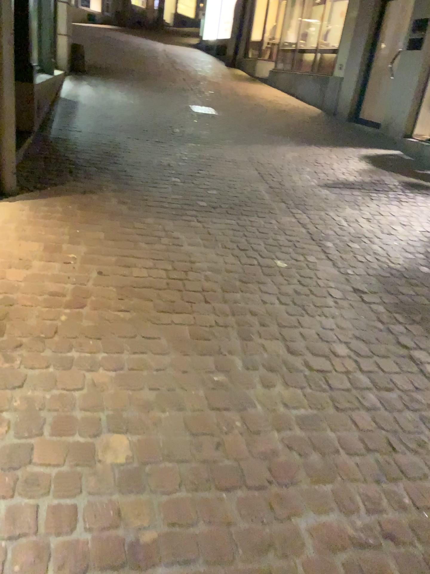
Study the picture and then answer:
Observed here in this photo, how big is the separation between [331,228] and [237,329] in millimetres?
1793

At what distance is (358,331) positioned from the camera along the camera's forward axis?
2.44m

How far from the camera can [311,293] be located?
2.72 metres

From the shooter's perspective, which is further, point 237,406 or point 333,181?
point 333,181

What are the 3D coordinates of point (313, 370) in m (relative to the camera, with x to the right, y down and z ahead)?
(0.44, 0.39, 2.10)

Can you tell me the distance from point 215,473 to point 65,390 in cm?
63

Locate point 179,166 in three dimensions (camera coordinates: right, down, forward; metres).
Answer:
(-0.34, -1.11, 4.59)

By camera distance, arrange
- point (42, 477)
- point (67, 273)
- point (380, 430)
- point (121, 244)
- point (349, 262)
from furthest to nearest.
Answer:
point (349, 262) → point (121, 244) → point (67, 273) → point (380, 430) → point (42, 477)

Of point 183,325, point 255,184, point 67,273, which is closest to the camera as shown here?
point 183,325

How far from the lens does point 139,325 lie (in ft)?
7.15

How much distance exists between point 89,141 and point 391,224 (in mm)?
3063

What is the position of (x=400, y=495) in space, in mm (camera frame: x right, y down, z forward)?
(616, 708, 1568)

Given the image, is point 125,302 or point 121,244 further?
point 121,244

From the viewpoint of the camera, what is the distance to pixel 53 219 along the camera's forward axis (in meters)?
3.05

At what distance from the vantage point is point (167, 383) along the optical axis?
73.6 inches

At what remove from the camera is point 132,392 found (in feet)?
5.87

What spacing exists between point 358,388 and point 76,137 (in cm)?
407

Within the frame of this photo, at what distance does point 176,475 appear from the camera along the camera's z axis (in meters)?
1.50

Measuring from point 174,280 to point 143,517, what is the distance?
1.43 m

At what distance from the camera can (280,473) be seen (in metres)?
1.57

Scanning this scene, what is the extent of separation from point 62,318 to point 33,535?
3.38 ft

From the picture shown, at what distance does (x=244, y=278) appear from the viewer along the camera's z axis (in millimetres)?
2766
